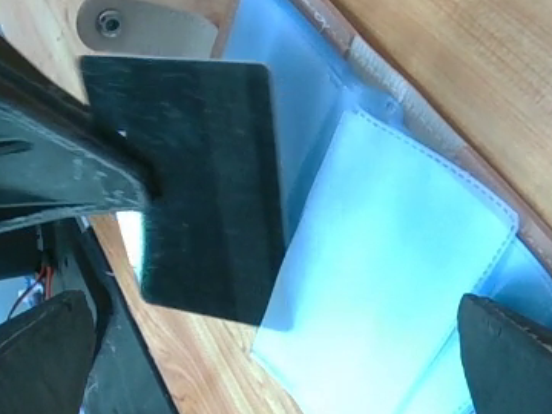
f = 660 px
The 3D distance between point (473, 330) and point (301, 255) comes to 5.7 centimeters.
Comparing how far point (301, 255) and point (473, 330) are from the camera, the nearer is point (473, 330).
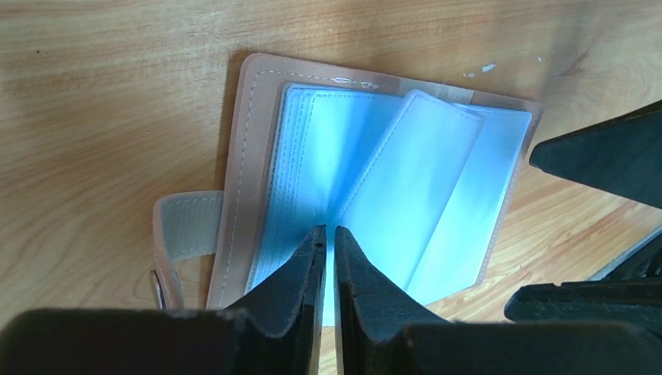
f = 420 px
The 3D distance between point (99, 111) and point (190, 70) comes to 2.4 centimeters.
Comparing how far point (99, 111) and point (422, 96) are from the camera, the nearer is point (99, 111).
